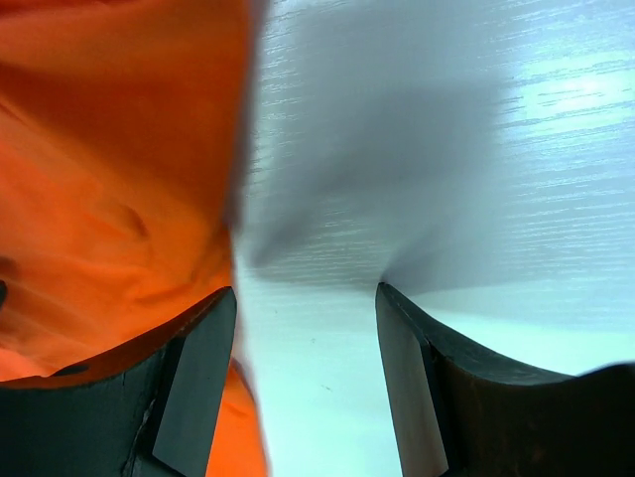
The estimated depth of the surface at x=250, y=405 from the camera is 9 inches.
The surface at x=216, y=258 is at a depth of 6 inches.
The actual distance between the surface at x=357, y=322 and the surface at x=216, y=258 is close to 3 inches.
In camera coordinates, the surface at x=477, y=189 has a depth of 5 inches.
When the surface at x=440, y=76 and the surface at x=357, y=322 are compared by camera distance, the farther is the surface at x=357, y=322.
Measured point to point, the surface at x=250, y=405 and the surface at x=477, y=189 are 7 inches apart.
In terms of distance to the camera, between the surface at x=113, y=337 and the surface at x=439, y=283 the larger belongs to the surface at x=113, y=337.
